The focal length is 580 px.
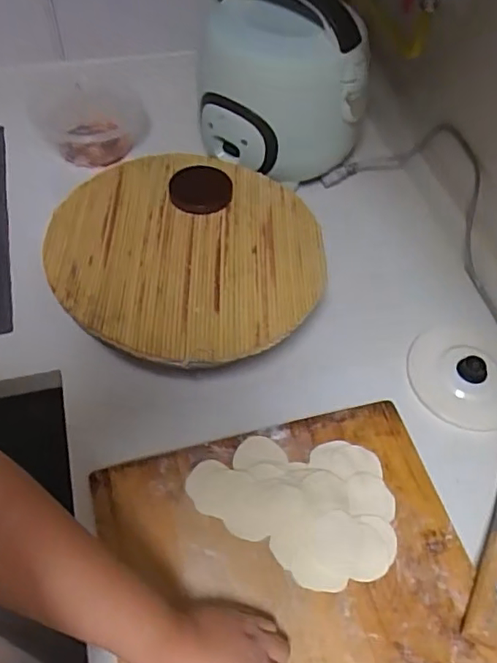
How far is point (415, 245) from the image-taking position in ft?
2.735

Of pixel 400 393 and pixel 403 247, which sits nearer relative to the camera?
pixel 400 393

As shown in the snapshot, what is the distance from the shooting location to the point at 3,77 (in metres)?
0.888

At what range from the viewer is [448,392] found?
0.702 m

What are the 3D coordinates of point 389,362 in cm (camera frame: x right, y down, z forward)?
(17.9, 3.9, 72.7)

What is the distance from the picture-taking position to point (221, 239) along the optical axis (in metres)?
0.723

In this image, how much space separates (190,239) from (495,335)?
40.8 centimetres

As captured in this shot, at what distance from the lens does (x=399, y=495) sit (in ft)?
2.005

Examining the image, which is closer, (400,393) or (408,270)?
(400,393)

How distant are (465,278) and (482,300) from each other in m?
0.037

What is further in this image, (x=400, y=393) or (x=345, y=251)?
(x=345, y=251)

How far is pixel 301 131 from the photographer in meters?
0.875

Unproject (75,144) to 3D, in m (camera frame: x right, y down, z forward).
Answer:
(-0.277, -0.300, 0.936)

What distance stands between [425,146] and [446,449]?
0.487 meters

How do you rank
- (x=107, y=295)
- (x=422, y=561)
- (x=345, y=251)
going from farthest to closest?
(x=345, y=251) > (x=107, y=295) > (x=422, y=561)

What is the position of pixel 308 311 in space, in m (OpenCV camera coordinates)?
(0.069, -0.023, 0.659)

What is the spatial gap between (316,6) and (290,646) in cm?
75.6

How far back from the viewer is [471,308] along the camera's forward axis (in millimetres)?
759

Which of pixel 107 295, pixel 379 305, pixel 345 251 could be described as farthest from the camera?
pixel 345 251

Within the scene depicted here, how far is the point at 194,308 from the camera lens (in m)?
0.651

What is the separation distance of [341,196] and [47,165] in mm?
485

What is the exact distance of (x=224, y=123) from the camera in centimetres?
81.8

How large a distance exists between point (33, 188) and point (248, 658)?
79.8 cm
